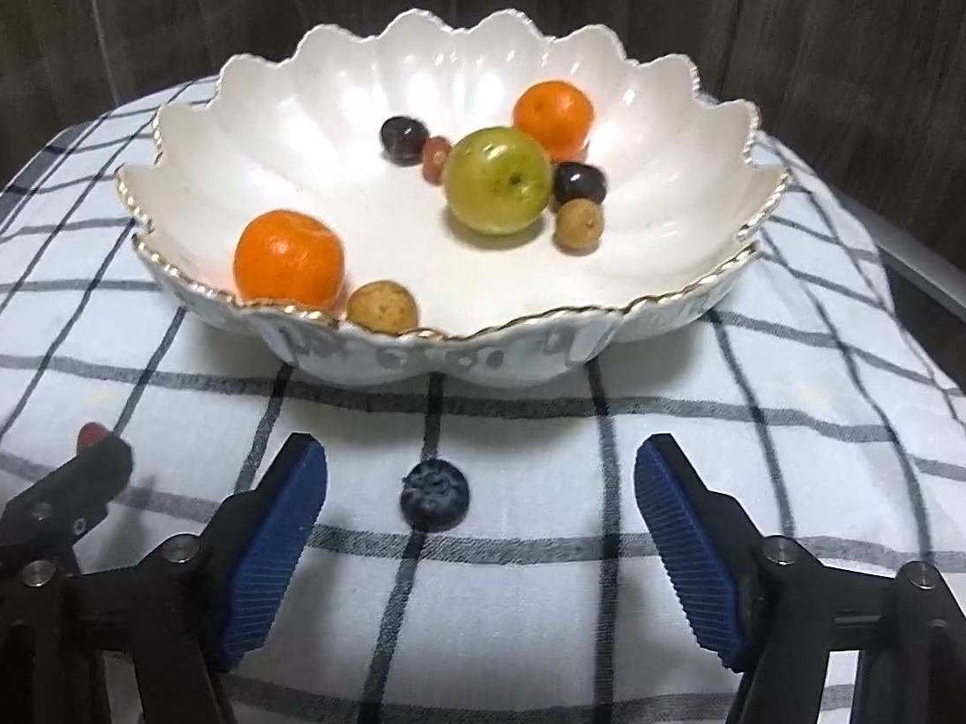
How do the white scalloped bowl at (289,134) and the green fruit at (498,178) compare, which is closer to the camera? Reply in plain English. Closer: the green fruit
Planning a pinch grasp on the green fruit at (498,178): how wide is it? Reply in plain English. Somewhere near 1.8 inches.
distance camera the blueberry at (435,494)
Reply in plain English. Its depth is about 5.9 inches.
Distance of the small tan rough-skinned round fruit at (382,304) from the lens? Reply in plain English. It's about 7.2 inches away.
